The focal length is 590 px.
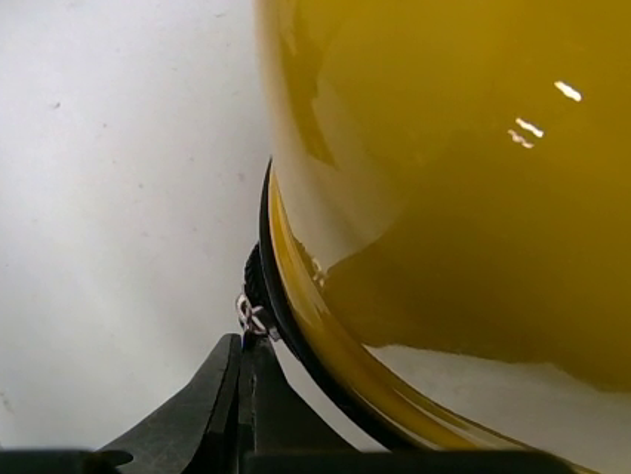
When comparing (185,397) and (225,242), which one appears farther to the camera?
(225,242)

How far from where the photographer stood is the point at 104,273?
273mm

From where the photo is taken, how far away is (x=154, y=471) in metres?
0.037

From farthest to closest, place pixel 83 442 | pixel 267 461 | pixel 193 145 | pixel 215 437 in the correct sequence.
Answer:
pixel 193 145, pixel 83 442, pixel 215 437, pixel 267 461

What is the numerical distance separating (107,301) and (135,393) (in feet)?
0.151

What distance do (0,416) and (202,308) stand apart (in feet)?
0.352

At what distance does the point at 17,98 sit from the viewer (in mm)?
310

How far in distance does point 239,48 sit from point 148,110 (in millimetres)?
56

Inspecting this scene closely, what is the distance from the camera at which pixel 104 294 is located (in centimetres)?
27.0

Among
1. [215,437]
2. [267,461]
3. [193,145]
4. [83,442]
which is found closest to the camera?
[267,461]

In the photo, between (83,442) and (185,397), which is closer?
(185,397)

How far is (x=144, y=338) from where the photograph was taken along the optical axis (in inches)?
10.27

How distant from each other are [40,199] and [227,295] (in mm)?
113

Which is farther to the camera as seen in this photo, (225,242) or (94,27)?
(94,27)

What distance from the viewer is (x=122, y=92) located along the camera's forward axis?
30.3 cm

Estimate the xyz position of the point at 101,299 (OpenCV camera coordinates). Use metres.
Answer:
(-0.101, 0.030, 0.269)

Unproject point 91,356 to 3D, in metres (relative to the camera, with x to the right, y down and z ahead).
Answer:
(-0.104, 0.055, 0.261)

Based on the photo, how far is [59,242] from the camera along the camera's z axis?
0.920ft

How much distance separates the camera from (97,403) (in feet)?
0.832

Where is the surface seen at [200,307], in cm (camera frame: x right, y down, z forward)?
(-5.3, 3.2, 26.3)

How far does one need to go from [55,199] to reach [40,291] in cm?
4.8

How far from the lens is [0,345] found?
0.266 metres

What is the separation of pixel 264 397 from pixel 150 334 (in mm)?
178
